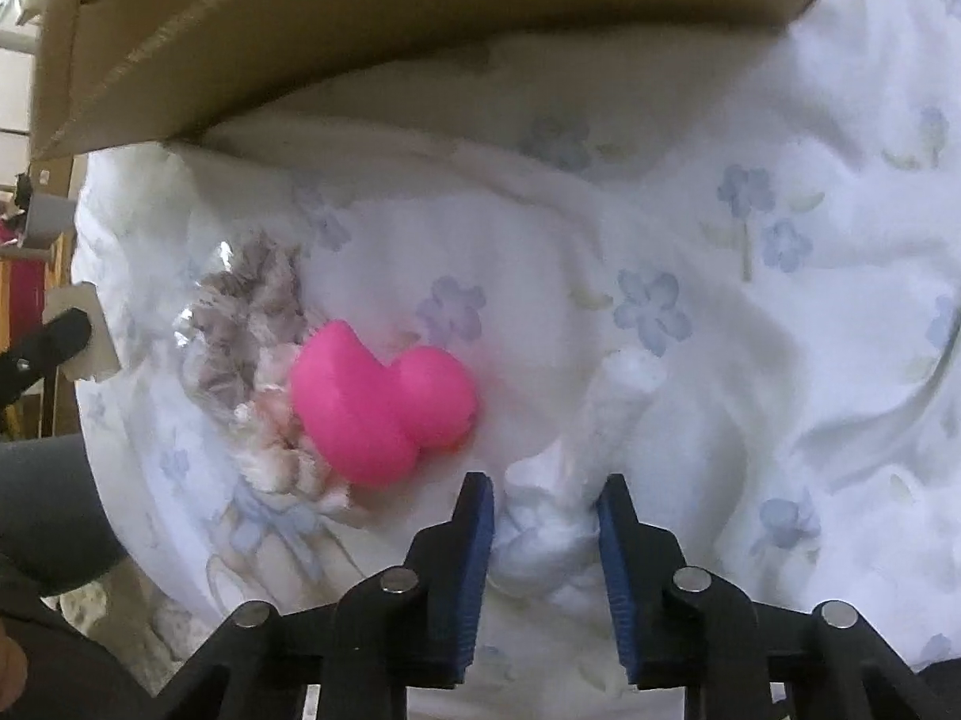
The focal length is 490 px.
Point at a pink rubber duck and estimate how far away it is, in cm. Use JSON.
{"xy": [371, 416], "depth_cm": 11.5}
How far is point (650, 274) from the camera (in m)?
0.13
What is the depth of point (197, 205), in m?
0.17
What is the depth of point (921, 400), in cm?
10.1
